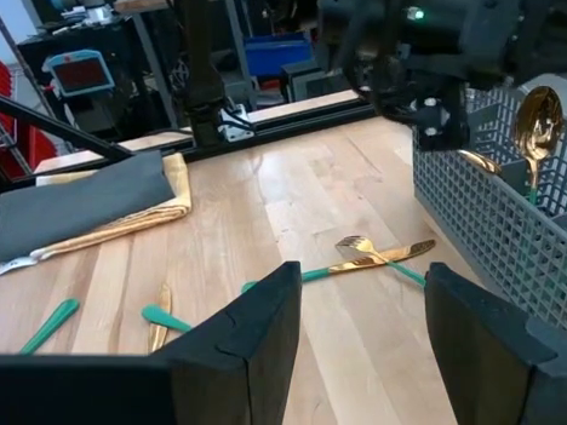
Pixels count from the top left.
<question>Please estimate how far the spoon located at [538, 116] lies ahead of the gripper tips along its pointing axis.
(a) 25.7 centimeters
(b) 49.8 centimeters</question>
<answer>(a) 25.7 centimeters</answer>
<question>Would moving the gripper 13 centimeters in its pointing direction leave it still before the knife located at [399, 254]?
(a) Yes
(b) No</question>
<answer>(a) Yes</answer>
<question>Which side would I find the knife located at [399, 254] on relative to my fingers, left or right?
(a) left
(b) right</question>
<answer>(b) right</answer>
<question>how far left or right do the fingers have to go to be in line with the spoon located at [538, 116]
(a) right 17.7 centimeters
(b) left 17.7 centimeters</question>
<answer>(a) right 17.7 centimeters</answer>
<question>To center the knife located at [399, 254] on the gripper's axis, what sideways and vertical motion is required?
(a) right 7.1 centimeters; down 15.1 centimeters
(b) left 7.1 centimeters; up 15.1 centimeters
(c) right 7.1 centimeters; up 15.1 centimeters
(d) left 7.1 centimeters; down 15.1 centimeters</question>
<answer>(a) right 7.1 centimeters; down 15.1 centimeters</answer>
